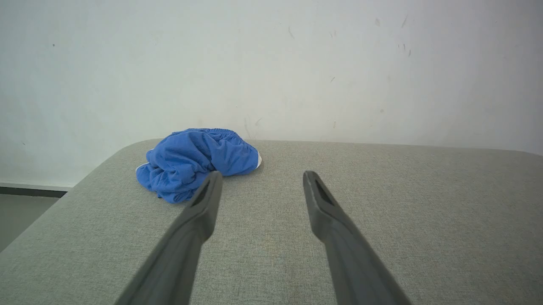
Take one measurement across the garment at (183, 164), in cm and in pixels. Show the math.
Actual size: about 17.5 cm
Opposite edges: (140, 184), (242, 139)
Size in pixels = sqrt((242 - 140)^2 + (184 - 139)^2) = 111 px
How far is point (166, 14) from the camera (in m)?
0.49
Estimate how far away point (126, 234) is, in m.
0.26
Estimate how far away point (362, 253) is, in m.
0.06
